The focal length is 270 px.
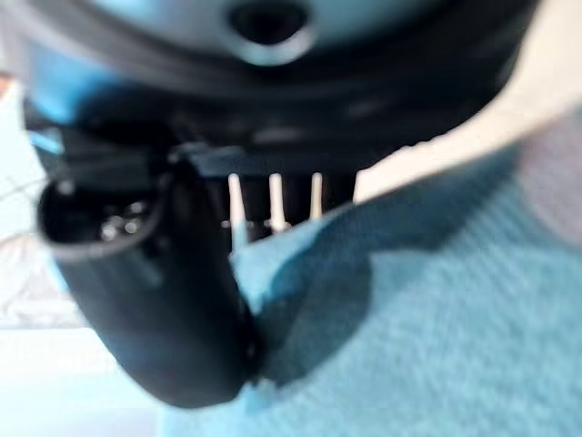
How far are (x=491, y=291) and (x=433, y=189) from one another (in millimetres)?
31

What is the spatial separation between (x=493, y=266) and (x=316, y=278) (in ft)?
0.151

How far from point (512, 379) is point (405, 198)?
0.050 m

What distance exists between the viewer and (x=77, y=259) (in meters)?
0.053

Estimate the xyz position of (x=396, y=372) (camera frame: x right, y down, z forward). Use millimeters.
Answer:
(26, 35, 67)

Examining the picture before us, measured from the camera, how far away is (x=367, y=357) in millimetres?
72

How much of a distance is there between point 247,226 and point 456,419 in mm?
124

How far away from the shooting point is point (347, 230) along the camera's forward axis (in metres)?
0.089

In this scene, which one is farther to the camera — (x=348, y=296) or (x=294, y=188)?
(x=294, y=188)

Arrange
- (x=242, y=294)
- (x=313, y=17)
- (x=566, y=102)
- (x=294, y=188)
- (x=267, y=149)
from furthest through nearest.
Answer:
1. (x=566, y=102)
2. (x=294, y=188)
3. (x=242, y=294)
4. (x=267, y=149)
5. (x=313, y=17)

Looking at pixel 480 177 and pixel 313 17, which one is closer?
pixel 313 17

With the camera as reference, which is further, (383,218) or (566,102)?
(566,102)

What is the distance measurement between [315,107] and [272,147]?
0.046 ft

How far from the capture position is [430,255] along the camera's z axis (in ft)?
0.240

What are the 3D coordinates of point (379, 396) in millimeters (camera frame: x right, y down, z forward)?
(22, 41, 67)

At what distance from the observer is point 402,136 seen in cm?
6.3

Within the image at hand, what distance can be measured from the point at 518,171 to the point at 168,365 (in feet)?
0.342

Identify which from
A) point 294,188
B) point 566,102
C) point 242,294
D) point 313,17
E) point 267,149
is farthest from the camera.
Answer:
point 566,102

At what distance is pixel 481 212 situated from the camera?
7.1 centimetres

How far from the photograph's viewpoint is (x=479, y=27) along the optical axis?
4.6cm

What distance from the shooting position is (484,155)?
0.264 feet

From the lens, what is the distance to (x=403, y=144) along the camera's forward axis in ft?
0.214

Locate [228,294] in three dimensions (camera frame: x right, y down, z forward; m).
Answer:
(-0.017, 0.018, 0.075)
